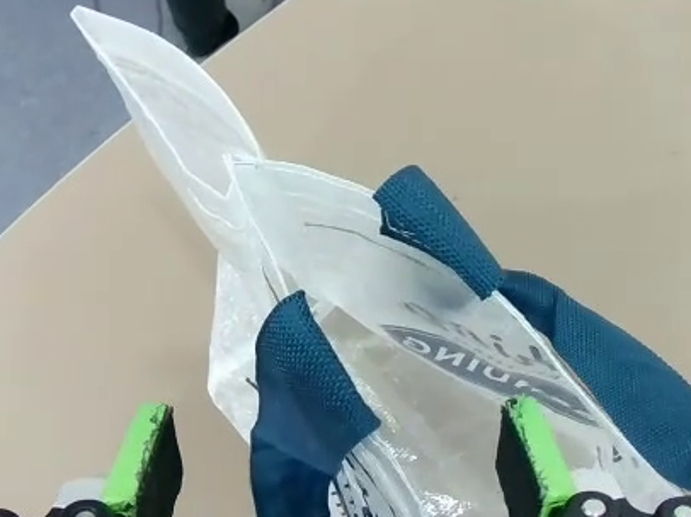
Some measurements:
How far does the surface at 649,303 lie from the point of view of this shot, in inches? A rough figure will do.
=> 16
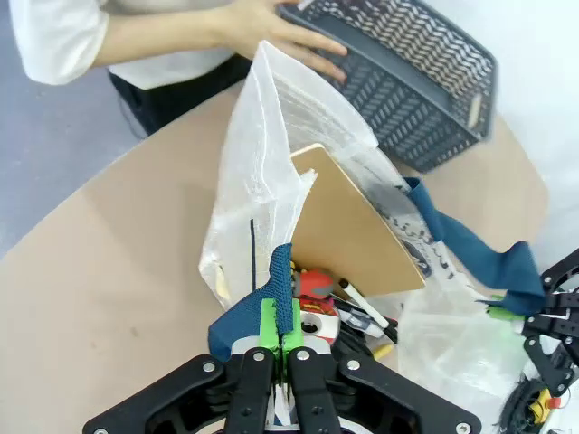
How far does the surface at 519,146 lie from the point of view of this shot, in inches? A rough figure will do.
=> 23
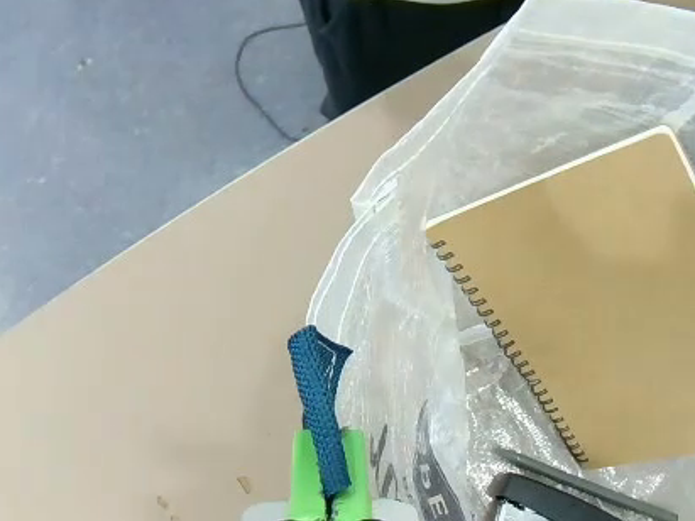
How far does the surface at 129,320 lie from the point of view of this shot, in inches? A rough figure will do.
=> 16
